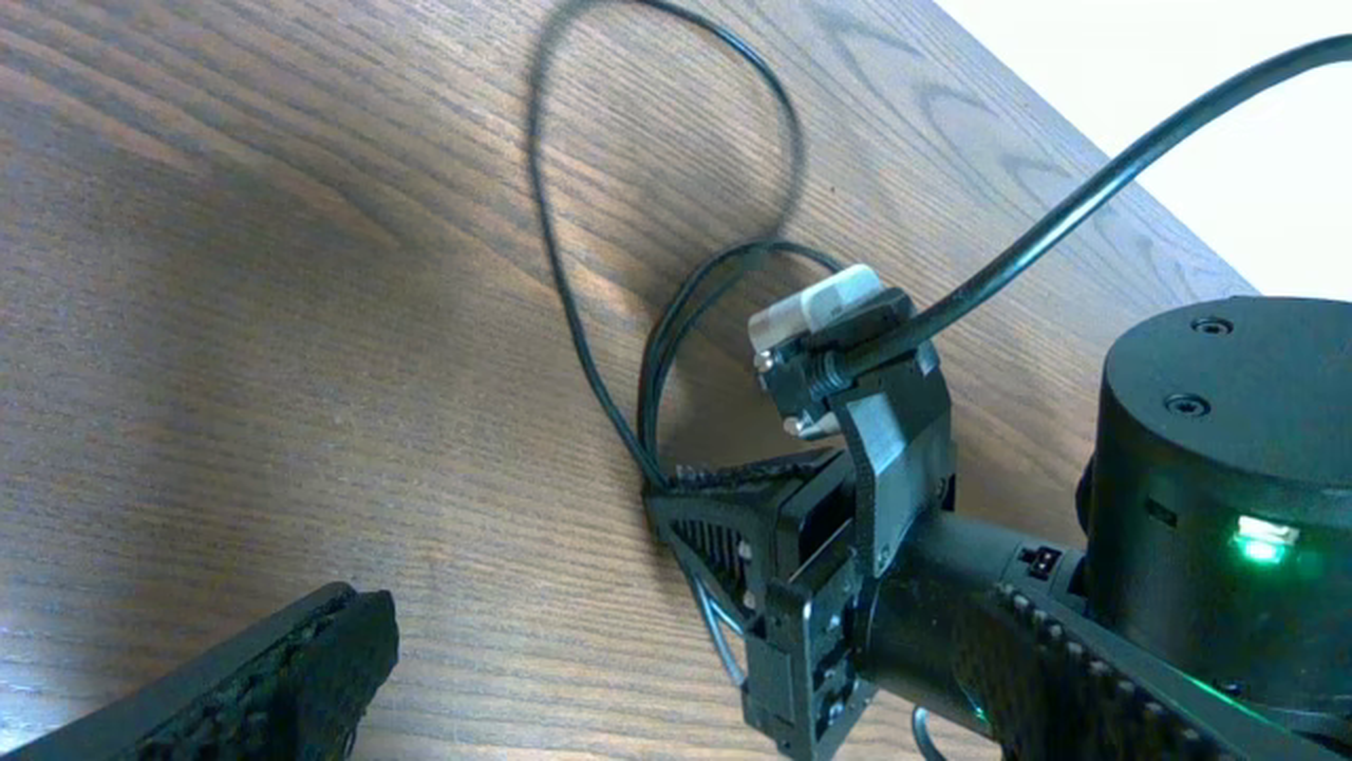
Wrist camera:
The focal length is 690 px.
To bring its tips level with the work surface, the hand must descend 16 centimetres.
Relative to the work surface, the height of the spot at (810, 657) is 10 centimetres.
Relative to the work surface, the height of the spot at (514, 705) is 0 centimetres.
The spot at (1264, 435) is 20 centimetres above the work surface.
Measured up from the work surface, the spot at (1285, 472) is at 21 centimetres.
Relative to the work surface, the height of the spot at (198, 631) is 0 centimetres.
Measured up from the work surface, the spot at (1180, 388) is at 19 centimetres.
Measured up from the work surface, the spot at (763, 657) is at 8 centimetres.
